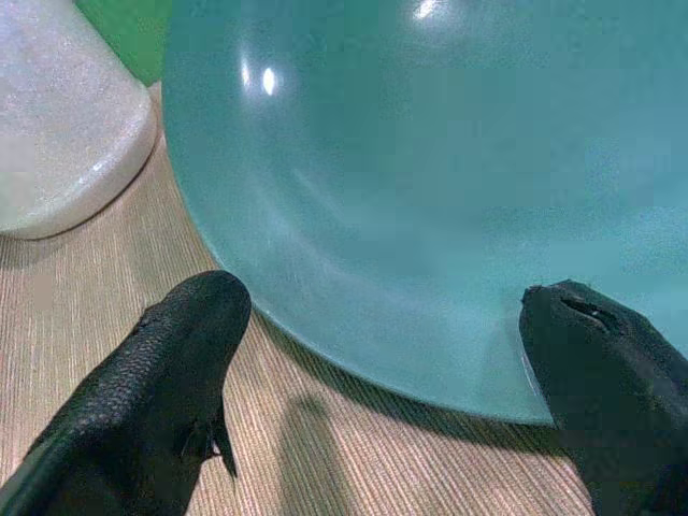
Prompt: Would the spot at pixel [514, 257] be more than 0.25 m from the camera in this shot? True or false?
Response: False.

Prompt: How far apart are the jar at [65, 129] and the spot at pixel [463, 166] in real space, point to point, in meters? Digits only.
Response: 0.168

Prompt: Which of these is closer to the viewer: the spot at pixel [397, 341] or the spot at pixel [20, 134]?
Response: spot at pixel [397, 341]

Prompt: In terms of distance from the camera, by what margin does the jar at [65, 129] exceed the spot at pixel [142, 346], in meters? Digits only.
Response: 0.118

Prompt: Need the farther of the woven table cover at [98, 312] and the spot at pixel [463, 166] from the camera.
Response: woven table cover at [98, 312]

